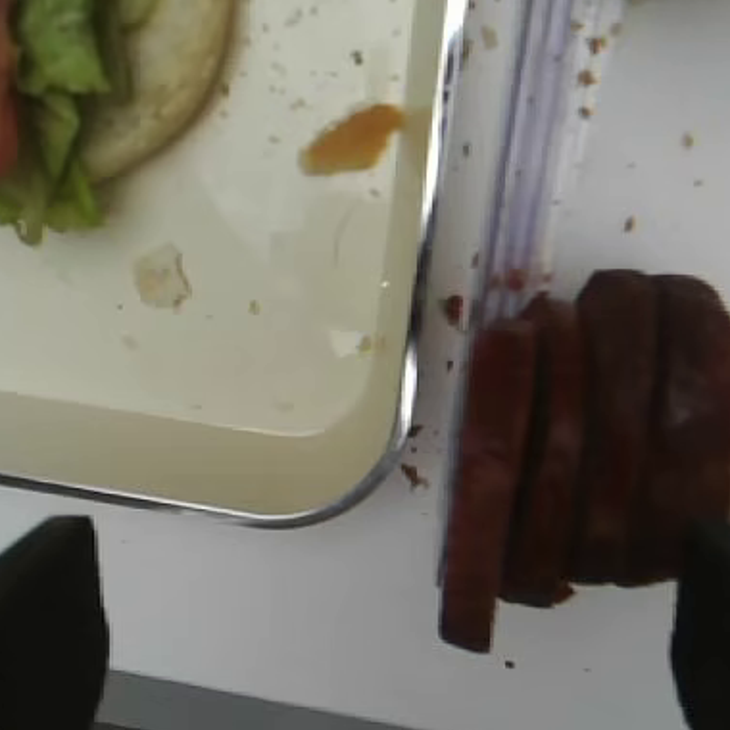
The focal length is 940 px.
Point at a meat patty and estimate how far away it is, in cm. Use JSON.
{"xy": [494, 410], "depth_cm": 14.4}
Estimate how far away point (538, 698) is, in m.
0.225
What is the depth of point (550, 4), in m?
0.186
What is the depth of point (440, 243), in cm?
20.0
